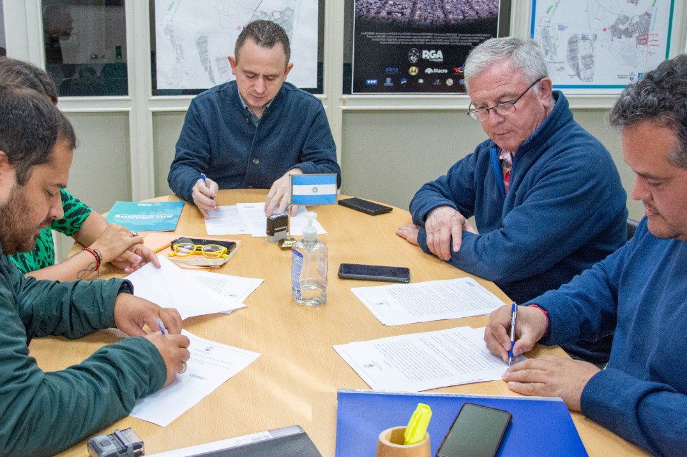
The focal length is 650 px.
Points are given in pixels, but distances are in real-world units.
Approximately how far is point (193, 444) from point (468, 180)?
5.39ft

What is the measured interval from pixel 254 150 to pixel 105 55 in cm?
128

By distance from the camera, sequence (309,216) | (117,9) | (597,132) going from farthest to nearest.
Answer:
(597,132) > (117,9) > (309,216)

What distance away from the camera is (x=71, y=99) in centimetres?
353

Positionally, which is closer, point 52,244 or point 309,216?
point 309,216

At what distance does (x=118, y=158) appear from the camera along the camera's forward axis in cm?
373

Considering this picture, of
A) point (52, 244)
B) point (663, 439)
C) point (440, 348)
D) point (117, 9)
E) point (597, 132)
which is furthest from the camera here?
point (597, 132)

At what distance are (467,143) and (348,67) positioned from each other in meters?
0.89

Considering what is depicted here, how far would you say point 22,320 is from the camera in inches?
54.4

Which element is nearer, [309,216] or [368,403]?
[368,403]

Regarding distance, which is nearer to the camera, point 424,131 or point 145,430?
point 145,430

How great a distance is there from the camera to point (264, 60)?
2649mm

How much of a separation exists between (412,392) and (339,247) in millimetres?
940

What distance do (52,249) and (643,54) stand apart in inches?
143

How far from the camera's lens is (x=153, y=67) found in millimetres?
3586

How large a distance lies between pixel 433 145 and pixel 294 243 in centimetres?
236

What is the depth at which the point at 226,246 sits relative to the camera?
2014 mm

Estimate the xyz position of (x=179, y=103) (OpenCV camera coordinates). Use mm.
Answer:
(-923, -704, 3653)

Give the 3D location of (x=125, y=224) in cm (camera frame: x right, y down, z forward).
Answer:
(-75, -1, 224)

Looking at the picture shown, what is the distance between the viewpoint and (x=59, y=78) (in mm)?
3532

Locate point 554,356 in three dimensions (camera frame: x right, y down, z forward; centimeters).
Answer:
(40, 24, 124)

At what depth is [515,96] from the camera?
1.97 meters

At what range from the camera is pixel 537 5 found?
3918mm
